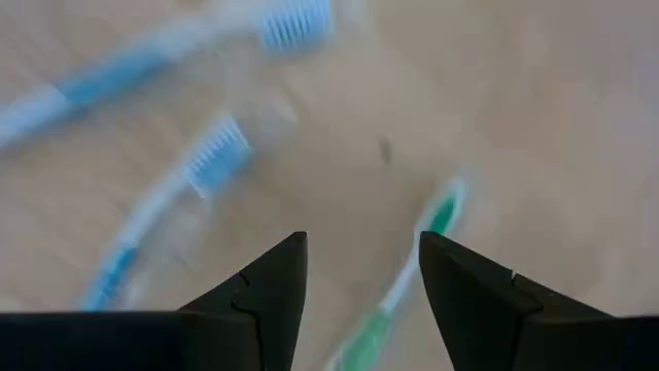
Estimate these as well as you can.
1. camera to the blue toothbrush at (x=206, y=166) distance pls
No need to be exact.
14cm.
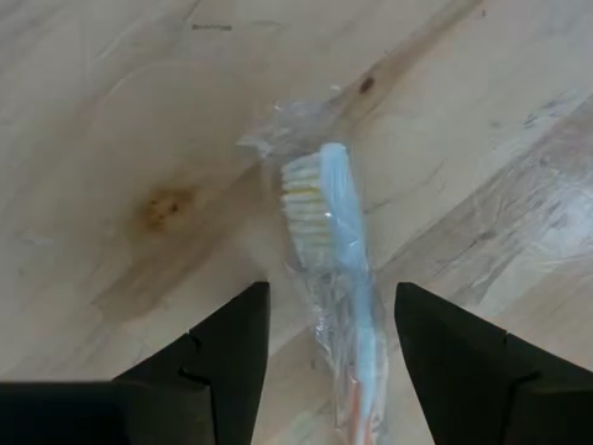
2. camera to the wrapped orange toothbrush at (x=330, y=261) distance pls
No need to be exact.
10cm.
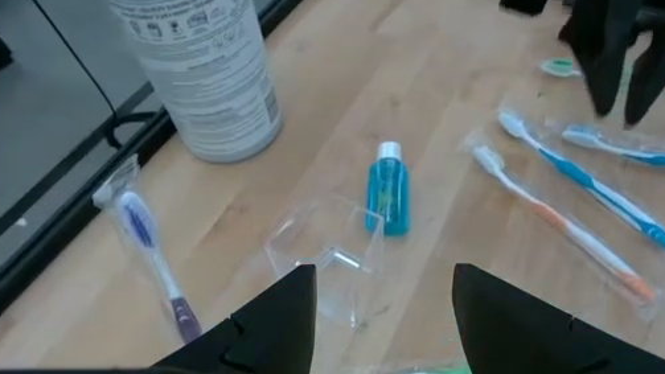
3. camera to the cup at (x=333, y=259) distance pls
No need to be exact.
36cm.
